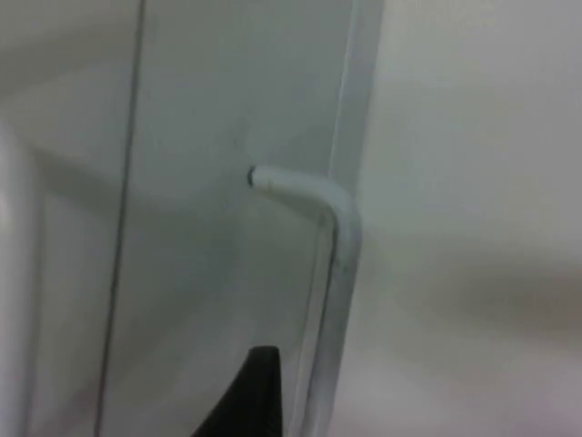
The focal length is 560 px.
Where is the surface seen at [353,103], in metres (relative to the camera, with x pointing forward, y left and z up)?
(0.181, -0.019, 0.041)

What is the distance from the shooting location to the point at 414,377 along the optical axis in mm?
173

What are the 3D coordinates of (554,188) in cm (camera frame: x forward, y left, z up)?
(15.2, -7.0, 1.1)

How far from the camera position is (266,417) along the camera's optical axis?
0.088m

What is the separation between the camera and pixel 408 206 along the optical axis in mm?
174

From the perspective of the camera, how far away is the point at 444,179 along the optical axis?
0.551 ft

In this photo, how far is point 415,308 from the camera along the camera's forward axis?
0.173 m

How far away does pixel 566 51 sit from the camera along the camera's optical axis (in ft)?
0.494

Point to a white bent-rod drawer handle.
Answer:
(345, 238)

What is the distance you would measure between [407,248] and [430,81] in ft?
0.169

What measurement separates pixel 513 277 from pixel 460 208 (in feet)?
0.080

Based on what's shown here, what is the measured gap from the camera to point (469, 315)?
0.538ft

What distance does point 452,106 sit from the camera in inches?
6.57

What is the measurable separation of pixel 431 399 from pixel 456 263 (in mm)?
42
